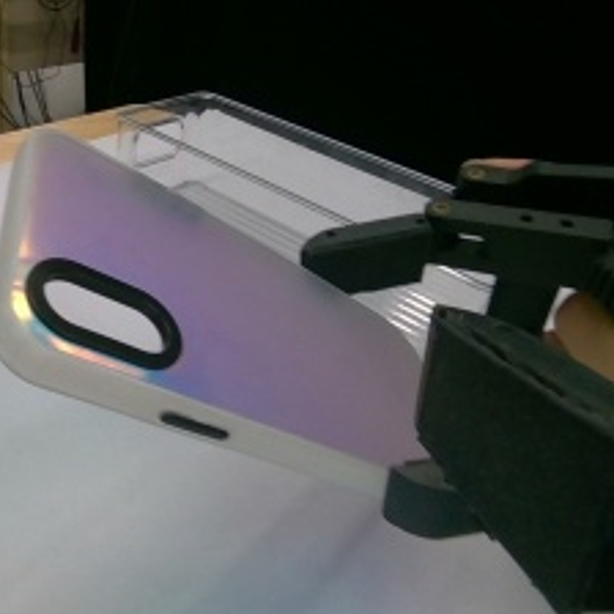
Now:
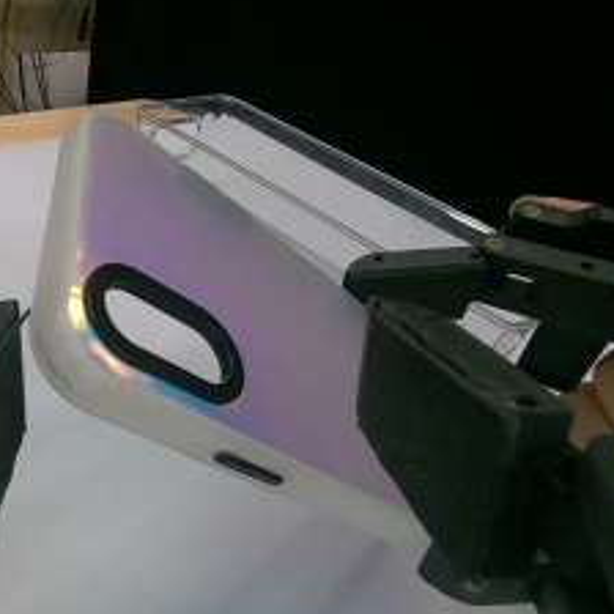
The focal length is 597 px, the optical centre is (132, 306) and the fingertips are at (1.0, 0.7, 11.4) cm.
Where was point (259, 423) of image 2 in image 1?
[198, 384]
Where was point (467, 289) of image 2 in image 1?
[419, 253]
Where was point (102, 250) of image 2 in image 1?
[44, 248]
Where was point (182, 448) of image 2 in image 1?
[126, 411]
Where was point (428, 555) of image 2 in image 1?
[389, 491]
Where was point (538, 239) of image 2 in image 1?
[483, 199]
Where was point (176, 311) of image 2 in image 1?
[117, 294]
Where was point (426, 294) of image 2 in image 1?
[380, 263]
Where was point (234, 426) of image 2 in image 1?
[174, 388]
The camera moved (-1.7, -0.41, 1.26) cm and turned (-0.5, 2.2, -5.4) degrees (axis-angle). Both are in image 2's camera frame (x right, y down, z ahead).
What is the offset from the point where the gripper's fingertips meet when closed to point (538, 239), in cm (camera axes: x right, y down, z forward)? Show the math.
Same point in image 1: (483, 199)
Lens distortion: small
Corrected for the turn = (483, 199) rotated by (0.5, -2.2, 5.4) degrees = (462, 228)
Shift in x = 462 − 538 = -76 px
Pixels from centre = 462 − 132 = 330 px
Depth = (focal length × move right − pixels from centre × move ahead) ÷ shift = (597 × (-1.7) − 330 × 1.26) ÷ (-76) = (-1014.9 − 415.8) ÷ (-76) = -1430.7 ÷ (-76) = 18.8 cm
Right of the camera = (x − centre x) × depth ÷ focal length = (538 − 132) × 18.8 ÷ 597 = 12.8 cm
Down from the camera = (y − centre y) × depth ÷ focal length = (239 − 306) × 18.8 ÷ 597 = -2.1 cm
Offset = (right, down, depth) − fingertips = (12.8, -2.1, 18.8) − (1.0, 0.7, 11.4) = (11.8, -2.8, 7.4) cm
Between the fingers? no
